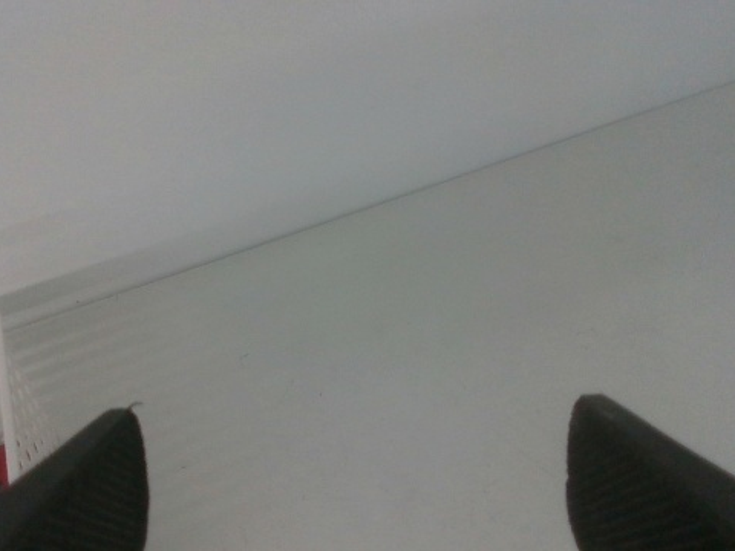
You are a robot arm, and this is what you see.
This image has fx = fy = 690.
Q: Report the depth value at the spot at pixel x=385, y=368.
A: 54.9 cm
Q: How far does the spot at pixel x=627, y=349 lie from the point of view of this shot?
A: 54.2 cm
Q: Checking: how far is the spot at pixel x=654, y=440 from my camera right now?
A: 9.9 cm
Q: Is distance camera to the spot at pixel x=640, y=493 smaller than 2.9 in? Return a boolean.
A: False
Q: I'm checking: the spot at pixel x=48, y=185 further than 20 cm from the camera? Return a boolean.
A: True
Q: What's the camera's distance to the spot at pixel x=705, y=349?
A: 53.7 cm
